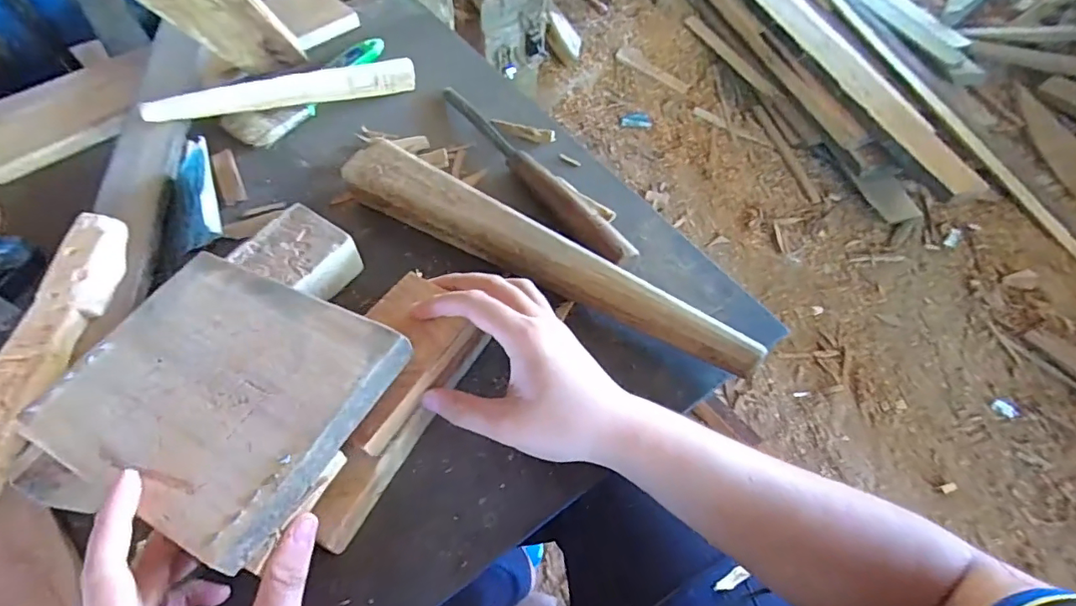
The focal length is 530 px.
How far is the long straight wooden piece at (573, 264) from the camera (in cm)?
41.9
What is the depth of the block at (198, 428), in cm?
30.9
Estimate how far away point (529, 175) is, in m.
0.480
